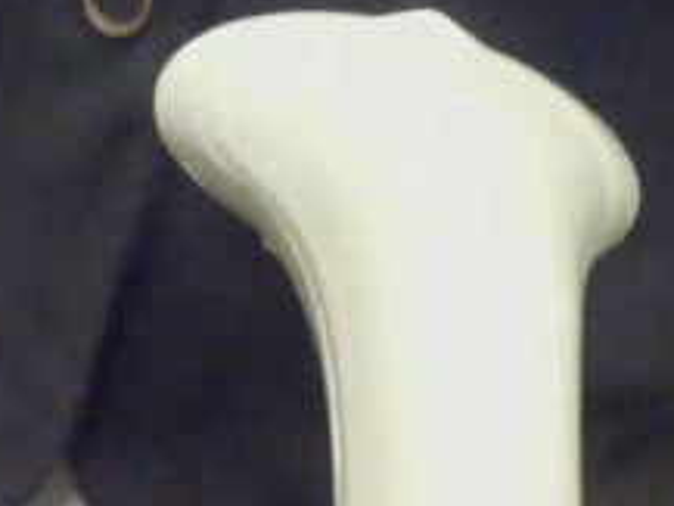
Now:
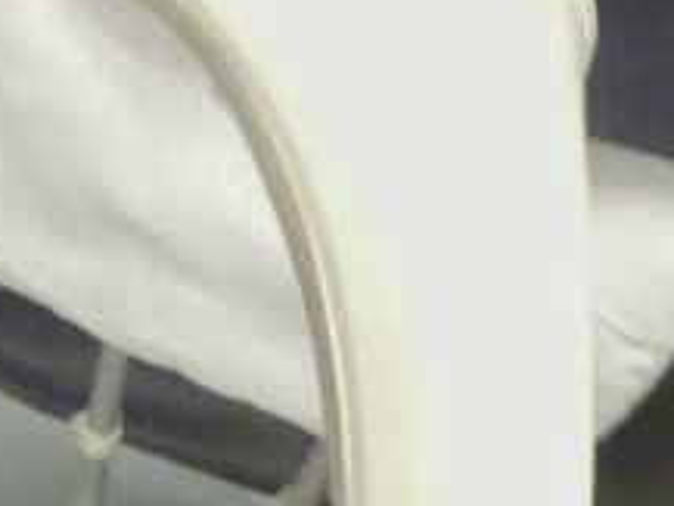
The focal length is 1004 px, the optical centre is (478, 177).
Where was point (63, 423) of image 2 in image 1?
out of view
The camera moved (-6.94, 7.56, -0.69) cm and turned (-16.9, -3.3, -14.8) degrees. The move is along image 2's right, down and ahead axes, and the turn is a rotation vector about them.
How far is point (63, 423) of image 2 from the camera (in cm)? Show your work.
In image 1: out of view, so can't triangulate
Depth by eye ≈ 125.3 cm
